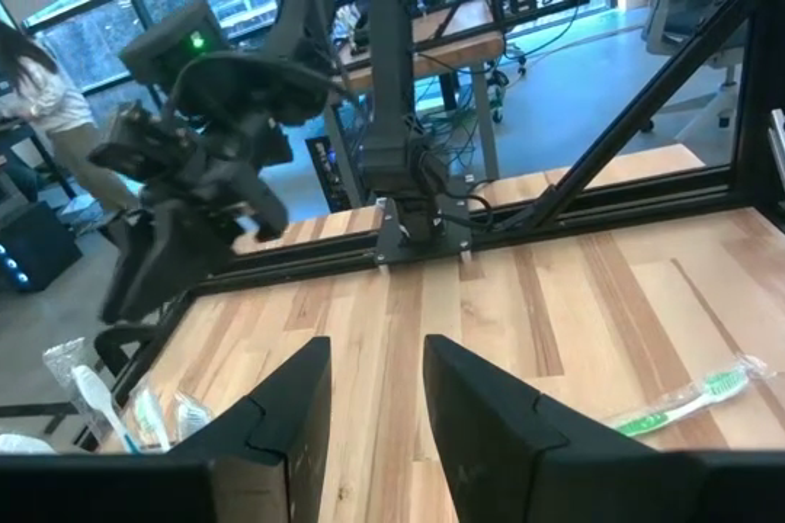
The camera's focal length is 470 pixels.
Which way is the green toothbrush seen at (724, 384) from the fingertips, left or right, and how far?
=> About 284 mm right, I think.
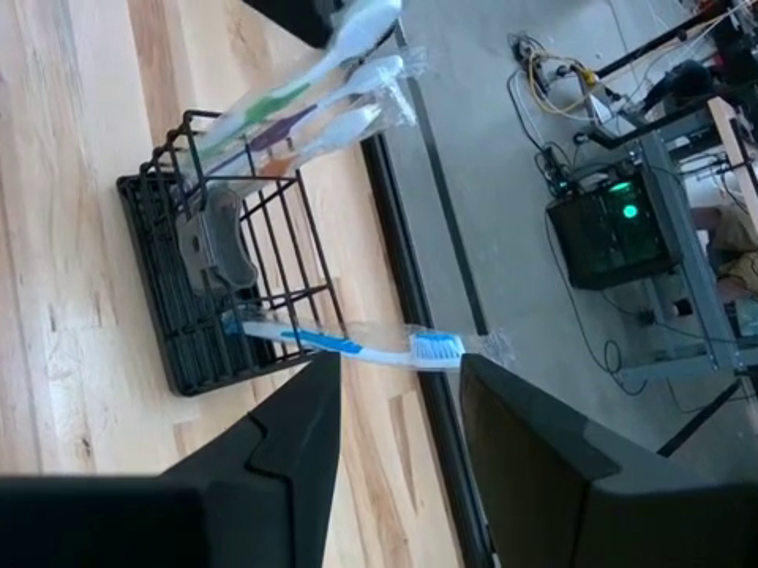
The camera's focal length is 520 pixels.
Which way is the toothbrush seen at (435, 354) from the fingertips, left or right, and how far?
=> About 30 mm right, I think.
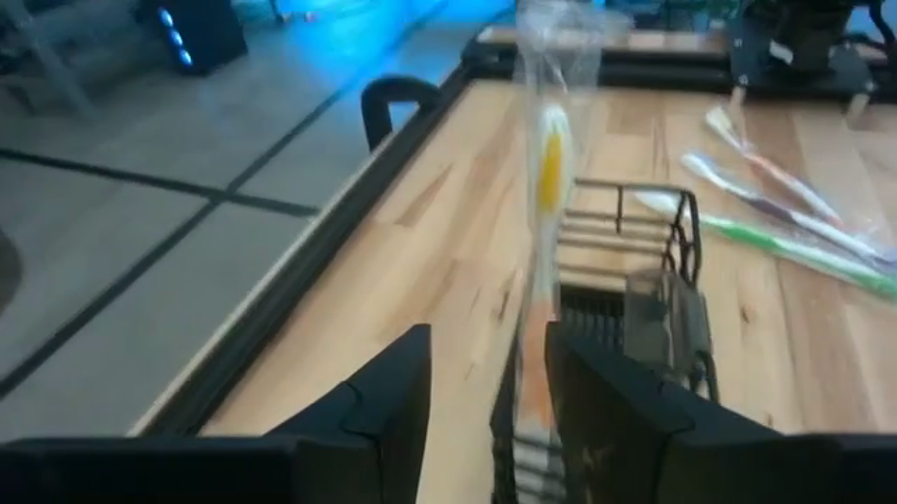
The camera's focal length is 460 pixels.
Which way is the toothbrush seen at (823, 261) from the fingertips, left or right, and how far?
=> About 249 mm right, I think.
